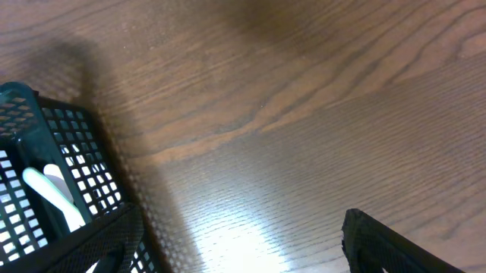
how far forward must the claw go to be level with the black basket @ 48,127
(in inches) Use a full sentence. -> The along-axis distance from the fingertips to the black basket @ 48,127 works out to 4.5 in.
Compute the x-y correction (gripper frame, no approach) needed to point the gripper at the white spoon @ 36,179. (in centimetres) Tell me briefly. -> Move 23.4 cm to the left and 9.0 cm down.
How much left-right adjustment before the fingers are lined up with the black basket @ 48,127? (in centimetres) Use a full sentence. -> The lateral offset of the black basket @ 48,127 from the gripper fingertips is 16.2 cm to the left.
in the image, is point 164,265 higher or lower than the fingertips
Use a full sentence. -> In the image, point 164,265 appears lower than the fingertips.
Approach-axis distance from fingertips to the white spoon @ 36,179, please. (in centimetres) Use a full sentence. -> To be level with the white spoon @ 36,179, the gripper must still advance 15.8 cm.
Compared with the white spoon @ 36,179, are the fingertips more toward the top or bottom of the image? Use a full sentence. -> The fingertips are nearer the bottom of the image than the white spoon @ 36,179.
